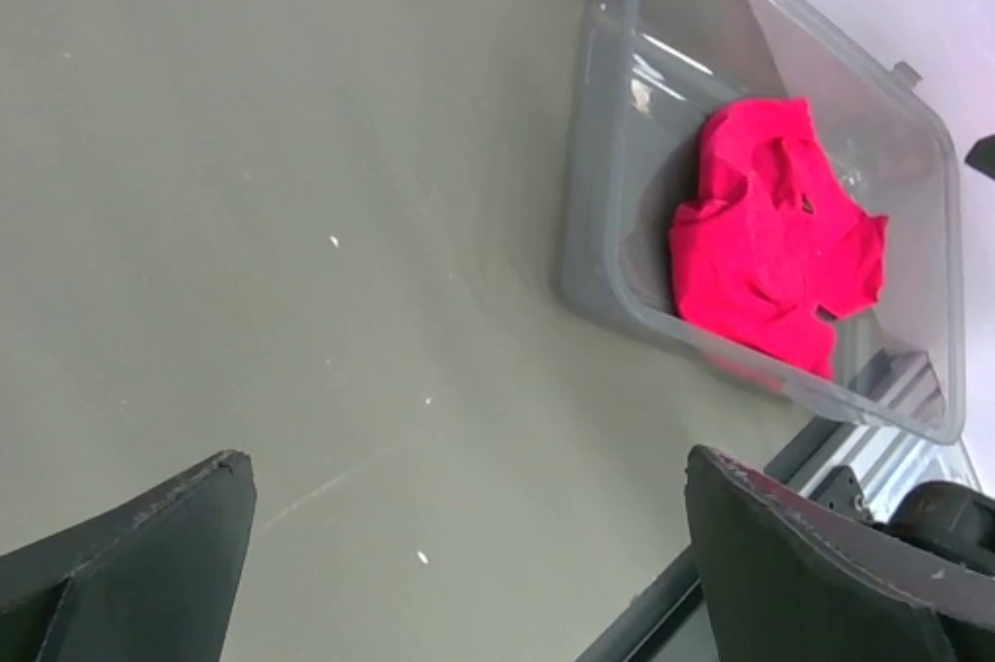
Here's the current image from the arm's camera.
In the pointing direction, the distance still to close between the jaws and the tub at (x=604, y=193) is 0.337 m.
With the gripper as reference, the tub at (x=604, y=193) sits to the right.
